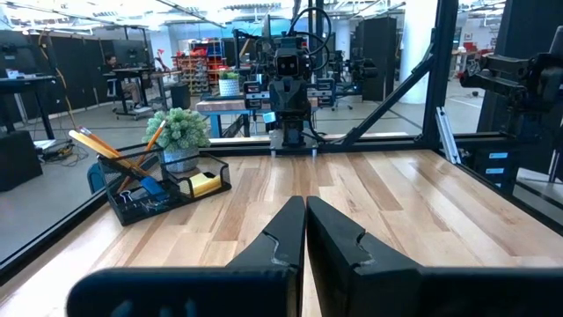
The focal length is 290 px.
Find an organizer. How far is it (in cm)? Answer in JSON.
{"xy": [135, 203], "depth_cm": 48.7}
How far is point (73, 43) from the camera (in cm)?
414.3
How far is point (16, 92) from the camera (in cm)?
327.9
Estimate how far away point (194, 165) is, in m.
0.695
